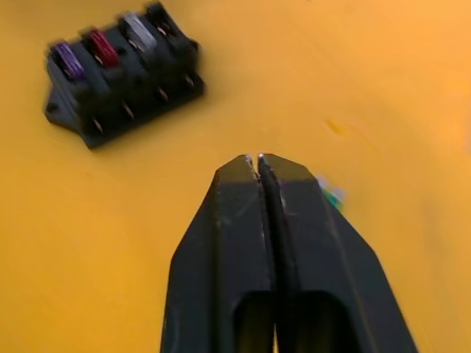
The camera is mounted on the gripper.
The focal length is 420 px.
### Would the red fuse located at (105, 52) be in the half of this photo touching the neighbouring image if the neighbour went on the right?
No

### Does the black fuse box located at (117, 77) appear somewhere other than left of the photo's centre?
No

